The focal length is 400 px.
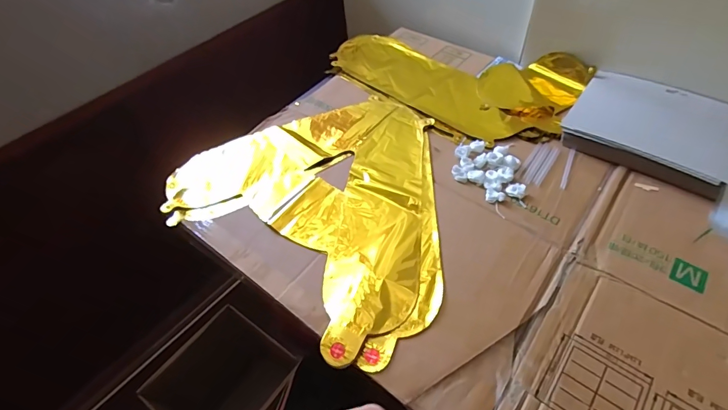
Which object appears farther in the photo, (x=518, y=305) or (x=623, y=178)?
(x=623, y=178)

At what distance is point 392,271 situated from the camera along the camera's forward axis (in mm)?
460

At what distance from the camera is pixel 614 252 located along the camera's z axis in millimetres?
466

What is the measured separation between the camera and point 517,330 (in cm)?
41.9

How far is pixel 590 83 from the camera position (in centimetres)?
62.8

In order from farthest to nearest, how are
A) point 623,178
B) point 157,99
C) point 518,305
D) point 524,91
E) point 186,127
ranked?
point 186,127 > point 157,99 > point 524,91 > point 623,178 > point 518,305

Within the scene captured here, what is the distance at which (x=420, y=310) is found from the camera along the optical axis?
1.419ft

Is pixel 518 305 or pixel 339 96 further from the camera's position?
pixel 339 96

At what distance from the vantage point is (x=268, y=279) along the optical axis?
0.475 metres

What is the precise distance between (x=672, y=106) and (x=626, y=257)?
0.913 ft

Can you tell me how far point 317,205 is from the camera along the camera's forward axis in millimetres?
535

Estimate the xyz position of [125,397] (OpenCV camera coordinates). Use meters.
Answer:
(-0.724, 0.584, 1.231)

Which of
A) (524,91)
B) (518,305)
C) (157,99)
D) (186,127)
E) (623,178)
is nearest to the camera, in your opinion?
(518,305)

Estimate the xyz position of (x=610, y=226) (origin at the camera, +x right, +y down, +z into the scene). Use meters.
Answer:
(0.304, 0.026, 0.491)

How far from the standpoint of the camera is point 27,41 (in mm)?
622

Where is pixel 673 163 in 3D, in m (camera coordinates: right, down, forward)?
(0.412, -0.055, 0.530)

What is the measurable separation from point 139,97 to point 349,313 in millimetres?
731

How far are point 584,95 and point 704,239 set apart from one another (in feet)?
0.852

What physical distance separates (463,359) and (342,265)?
0.550 ft

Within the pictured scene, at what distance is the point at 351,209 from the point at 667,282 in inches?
14.53

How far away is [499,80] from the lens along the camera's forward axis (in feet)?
2.225

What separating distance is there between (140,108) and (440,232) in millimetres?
746
